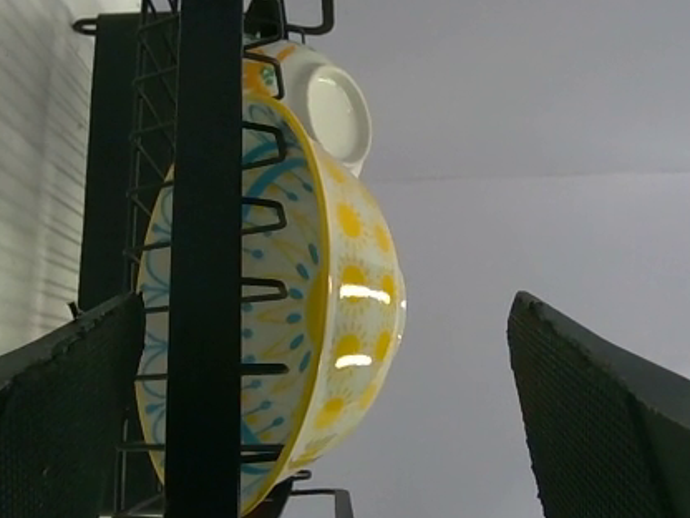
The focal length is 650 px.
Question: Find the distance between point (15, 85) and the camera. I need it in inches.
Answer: Roughly 11.8 inches.

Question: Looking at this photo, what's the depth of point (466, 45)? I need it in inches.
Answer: Roughly 24.3 inches.

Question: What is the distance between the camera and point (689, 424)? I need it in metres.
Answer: Roughly 0.074 metres.

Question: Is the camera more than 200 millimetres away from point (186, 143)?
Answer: no

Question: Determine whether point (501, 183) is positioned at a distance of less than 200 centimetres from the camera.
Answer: yes

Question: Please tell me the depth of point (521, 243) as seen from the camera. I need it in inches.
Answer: Approximately 42.1 inches.

